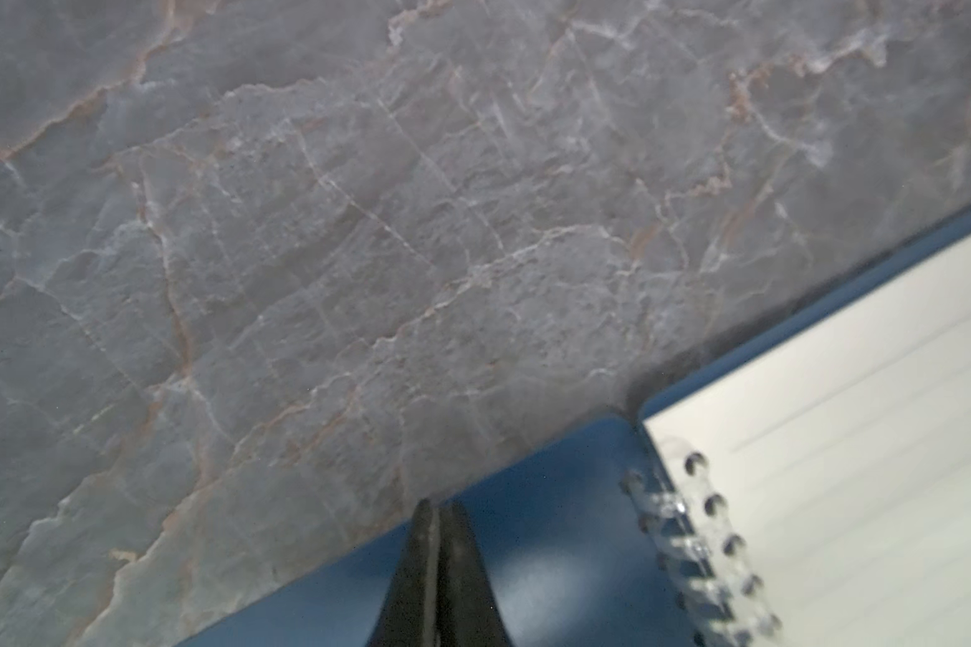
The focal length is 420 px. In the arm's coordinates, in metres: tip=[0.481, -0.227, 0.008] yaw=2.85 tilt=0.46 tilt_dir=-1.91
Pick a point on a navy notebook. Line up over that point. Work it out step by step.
Navy notebook: pixel (813, 500)
Going straight down, the gripper lands at: (441, 509)
Gap right in the picture ≈ 0.086 m
Gap up in the picture ≈ 0.001 m
Picture right, in the arm's axes = (cos(yaw), sin(yaw)) = (cos(2.85), sin(2.85)) = (-0.958, 0.287)
Picture up, in the arm's axes = (-sin(yaw), cos(yaw)) = (-0.287, -0.958)
Move = gap right · picture right + gap up · picture up = 0.086 · (-0.958, 0.287) + 0.001 · (-0.287, -0.958) = (-0.083, 0.024) m
Goal = tip + move = (0.481, -0.227) + (-0.083, 0.024) = (0.398, -0.203) m
Length of the move = √((-0.083)² + 0.024²) = 0.086 m
Lined up already (within 0.02 m)? 0.086 ≥ 0.02, so no
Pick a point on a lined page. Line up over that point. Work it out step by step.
Lined page: pixel (866, 440)
Going straight down, the gripper lands at: (441, 509)
Gap right in the picture ≈ 0.099 m
Gap up in the picture ≈ 0.014 m
Picture right, in the arm's axes = (cos(yaw), sin(yaw)) = (cos(2.85), sin(2.85)) = (-0.958, 0.287)
Picture up, in the arm's axes = (-sin(yaw), cos(yaw)) = (-0.287, -0.958)
Move = gap right · picture right + gap up · picture up = 0.099 · (-0.958, 0.287) + 0.014 · (-0.287, -0.958) = (-0.099, 0.015) m
Goal = tip + move = (0.481, -0.227) + (-0.099, 0.015) = (0.382, -0.212) m
Length of the move = √((-0.099)² + 0.015²) = 0.100 m
Lined up already (within 0.02 m)? 0.100 ≥ 0.02, so no
